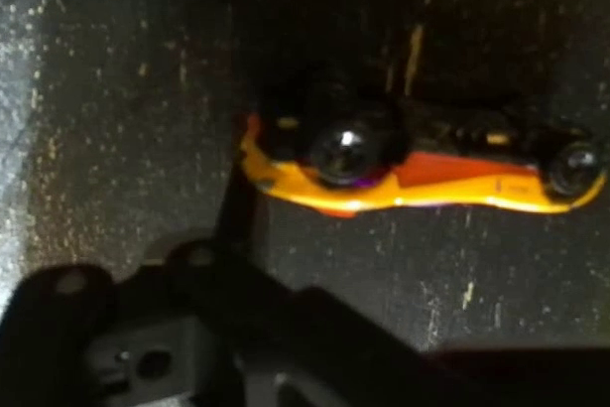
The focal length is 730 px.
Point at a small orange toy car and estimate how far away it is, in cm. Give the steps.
Location: (350, 153)
Endpoints: (245, 133), (596, 194)
Span in pixels = sqrt((596 - 245)^2 + (194 - 133)^2) = 356 px
Physical span: about 7.0 cm
Distance = focal length * physical span / span in pixels = 730 * 7.0 / 356 = 14.4 cm
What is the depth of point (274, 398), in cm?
9.6
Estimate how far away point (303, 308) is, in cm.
9.5
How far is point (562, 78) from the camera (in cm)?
16.5
